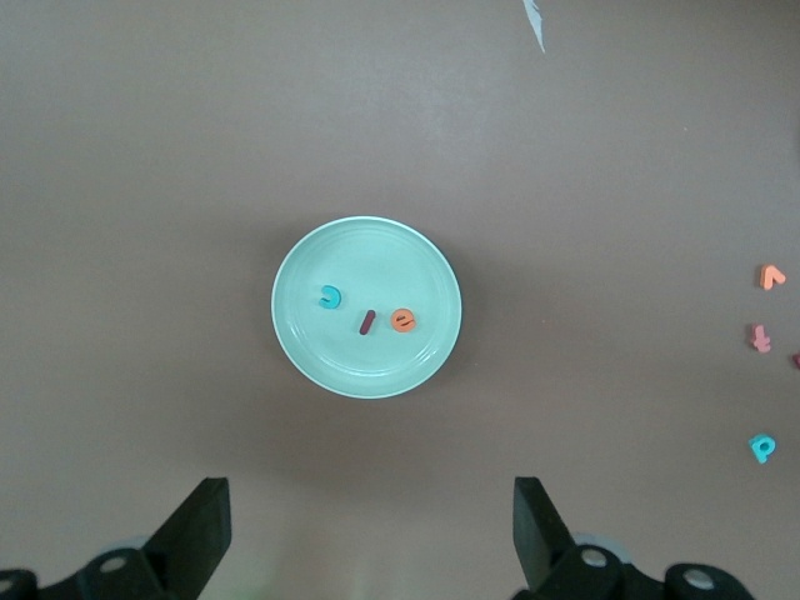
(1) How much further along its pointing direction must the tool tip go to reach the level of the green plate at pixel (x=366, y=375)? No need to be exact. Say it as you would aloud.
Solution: Thirty-seven centimetres.
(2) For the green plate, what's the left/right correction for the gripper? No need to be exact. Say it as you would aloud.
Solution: Left three centimetres.
